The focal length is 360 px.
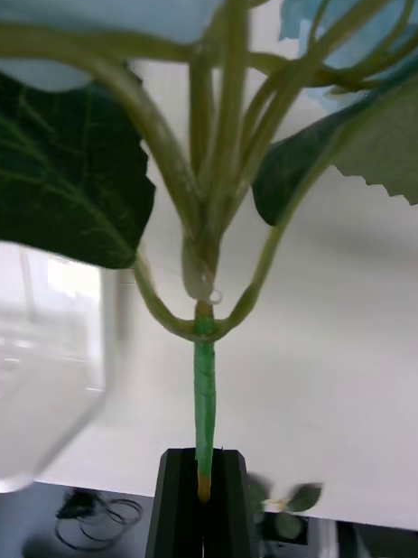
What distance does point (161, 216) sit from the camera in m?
0.26

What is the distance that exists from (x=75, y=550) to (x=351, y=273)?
8.278ft

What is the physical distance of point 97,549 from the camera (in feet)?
6.52

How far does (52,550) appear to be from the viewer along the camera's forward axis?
6.704ft

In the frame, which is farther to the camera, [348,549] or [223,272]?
[348,549]

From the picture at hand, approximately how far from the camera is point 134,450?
0.38m

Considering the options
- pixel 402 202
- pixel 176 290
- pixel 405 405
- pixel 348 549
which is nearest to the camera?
pixel 402 202

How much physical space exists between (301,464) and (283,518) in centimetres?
8.8

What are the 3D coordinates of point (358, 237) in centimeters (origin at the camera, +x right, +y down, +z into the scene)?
(10.8, -3.0, 25.7)

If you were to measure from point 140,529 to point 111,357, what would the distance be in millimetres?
2020

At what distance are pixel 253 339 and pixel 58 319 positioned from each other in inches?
6.61

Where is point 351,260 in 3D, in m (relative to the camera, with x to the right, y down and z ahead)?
(0.106, -0.014, 0.265)

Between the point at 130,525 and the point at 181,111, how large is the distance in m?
2.19

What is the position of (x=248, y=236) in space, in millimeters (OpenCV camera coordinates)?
(29, -32, 263)

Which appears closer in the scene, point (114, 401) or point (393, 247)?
point (393, 247)

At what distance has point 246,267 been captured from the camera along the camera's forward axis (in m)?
0.28

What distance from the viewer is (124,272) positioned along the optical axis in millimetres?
284

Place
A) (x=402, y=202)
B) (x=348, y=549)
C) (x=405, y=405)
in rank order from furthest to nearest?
1. (x=348, y=549)
2. (x=405, y=405)
3. (x=402, y=202)

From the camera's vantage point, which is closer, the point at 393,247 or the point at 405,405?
the point at 393,247

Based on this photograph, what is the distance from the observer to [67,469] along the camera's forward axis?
16.04 inches

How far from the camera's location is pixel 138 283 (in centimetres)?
28.6

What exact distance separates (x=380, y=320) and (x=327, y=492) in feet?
0.74

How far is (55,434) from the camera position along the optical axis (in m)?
0.25
